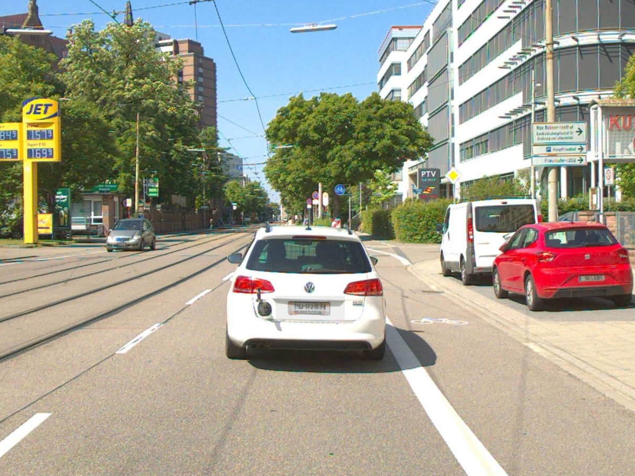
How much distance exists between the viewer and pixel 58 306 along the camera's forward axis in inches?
584

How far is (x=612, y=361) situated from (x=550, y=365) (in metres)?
0.65

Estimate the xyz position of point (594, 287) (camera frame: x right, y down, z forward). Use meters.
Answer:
(4.80, 0.81, 14.89)

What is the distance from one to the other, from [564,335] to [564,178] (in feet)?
129

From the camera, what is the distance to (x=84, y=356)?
933 centimetres

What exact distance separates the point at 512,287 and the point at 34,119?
38.1 meters

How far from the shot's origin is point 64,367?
8.60m

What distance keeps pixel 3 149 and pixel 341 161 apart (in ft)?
64.1

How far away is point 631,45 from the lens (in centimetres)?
4706

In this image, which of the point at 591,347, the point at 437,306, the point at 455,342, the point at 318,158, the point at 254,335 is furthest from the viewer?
the point at 318,158

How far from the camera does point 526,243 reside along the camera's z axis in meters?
15.4

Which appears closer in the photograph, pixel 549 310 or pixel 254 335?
pixel 254 335

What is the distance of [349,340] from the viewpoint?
8.15 metres

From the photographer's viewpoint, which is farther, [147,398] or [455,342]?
[455,342]

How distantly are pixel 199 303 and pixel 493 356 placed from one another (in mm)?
6825

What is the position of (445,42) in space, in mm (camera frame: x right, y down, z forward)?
(11282, -16381, 74978)

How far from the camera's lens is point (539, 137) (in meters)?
31.5

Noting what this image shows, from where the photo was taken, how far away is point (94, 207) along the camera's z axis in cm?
6970

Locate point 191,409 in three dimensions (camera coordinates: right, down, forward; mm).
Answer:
(-990, 1287, 6773)

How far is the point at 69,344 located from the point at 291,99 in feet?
151

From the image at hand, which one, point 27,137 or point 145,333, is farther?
point 27,137

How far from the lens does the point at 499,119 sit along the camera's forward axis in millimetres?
58478

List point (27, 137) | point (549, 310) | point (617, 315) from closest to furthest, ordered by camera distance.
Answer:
point (617, 315)
point (549, 310)
point (27, 137)
